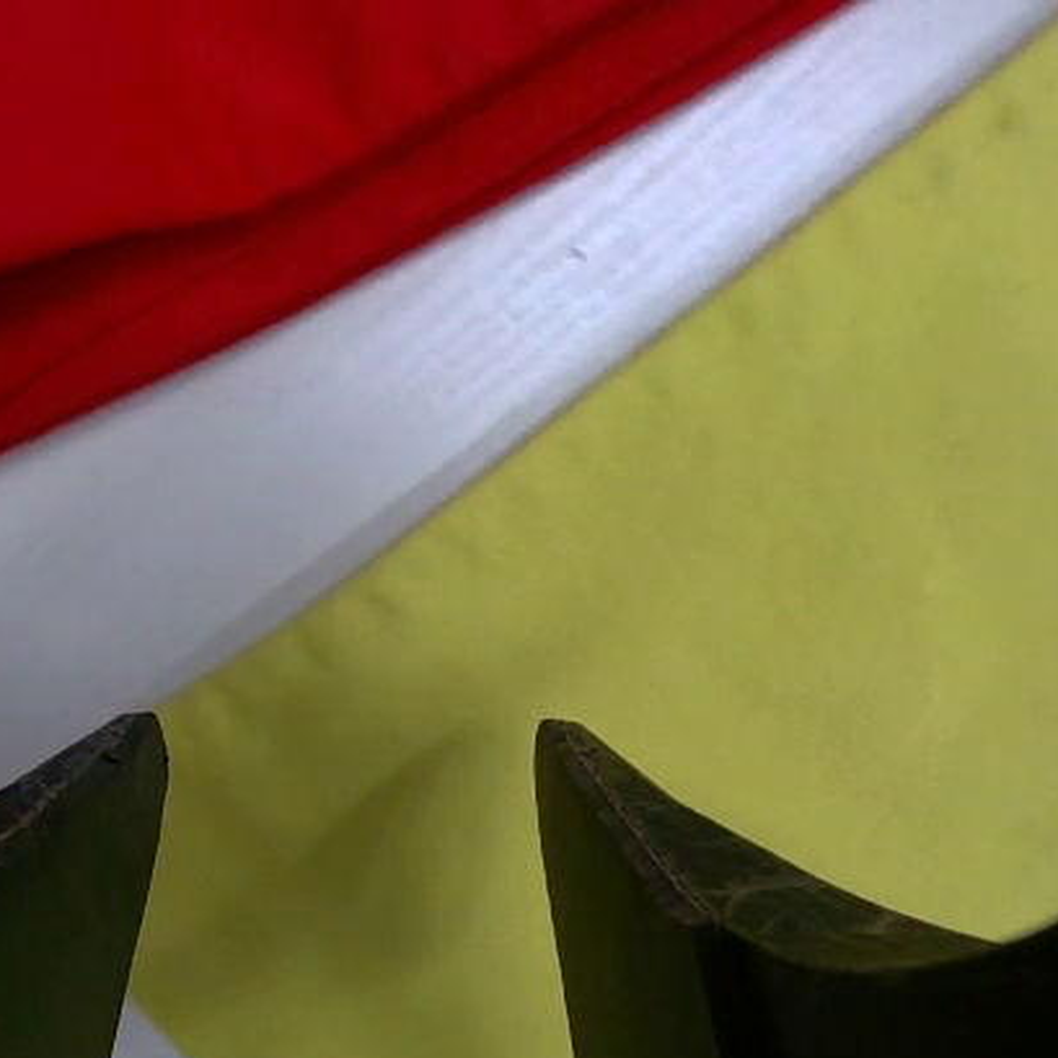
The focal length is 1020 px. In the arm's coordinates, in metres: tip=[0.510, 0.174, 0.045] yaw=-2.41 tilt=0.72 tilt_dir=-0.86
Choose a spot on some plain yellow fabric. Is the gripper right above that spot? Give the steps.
Plain yellow fabric: pixel (870, 557)
Where the gripper would land: (349, 704)
Error right in the picture ≈ 0.087 m
Error up in the picture ≈ 0.025 m
Picture right, in the arm's axes = (cos(yaw), sin(yaw)) = (cos(-2.41), sin(-2.41)) = (-0.744, -0.668)
Picture up, in the arm's axes = (-sin(yaw), cos(yaw)) = (0.668, -0.744)
Move = error right × picture right + error up × picture up = 0.087 × (-0.744, -0.668) + 0.025 × (0.668, -0.744) = (-0.048, -0.077) m
Target = tip + move = (0.510, 0.174) + (-0.048, -0.077) = (0.462, 0.097) m
Length of the move = √((-0.048)² + (-0.077)²) = 0.091 m
Lined up (within 0.02 m)? 0.091 ≥ 0.02, so no
